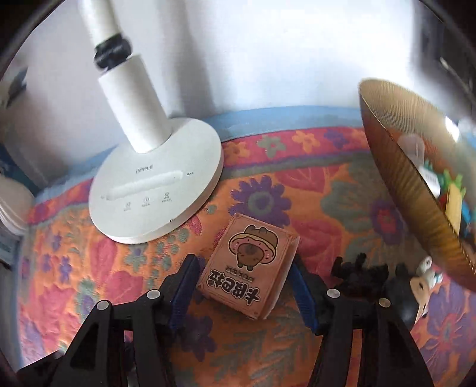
**Question:** Not the length, the width: how wide is the pink-brown card pack at pixel 245,273? No need to be exact.
**Answer:** Around 4 cm.

**Question:** Tell me the distance from the camera to the quilted floral cloth at pixel 314,183. No need to be exact.
**Answer:** Around 15 cm.

**Question:** what depth is the pink-brown card pack at pixel 245,273 at
No need to be exact.
**Answer:** Around 10 cm.

